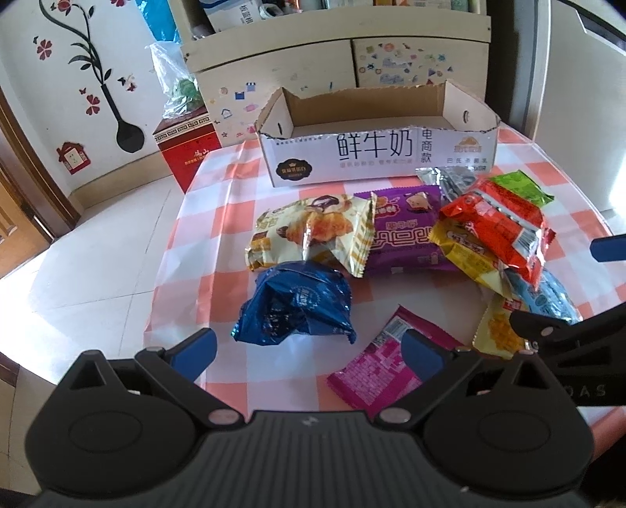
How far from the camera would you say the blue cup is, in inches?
Not in this picture.
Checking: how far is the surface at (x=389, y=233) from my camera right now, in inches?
9.6
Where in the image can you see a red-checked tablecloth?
(x=204, y=242)
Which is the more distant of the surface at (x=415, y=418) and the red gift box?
red gift box
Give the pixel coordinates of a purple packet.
(x=407, y=235)
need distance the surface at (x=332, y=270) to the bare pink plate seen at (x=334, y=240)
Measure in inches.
Not found.
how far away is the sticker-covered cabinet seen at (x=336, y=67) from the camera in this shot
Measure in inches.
15.8
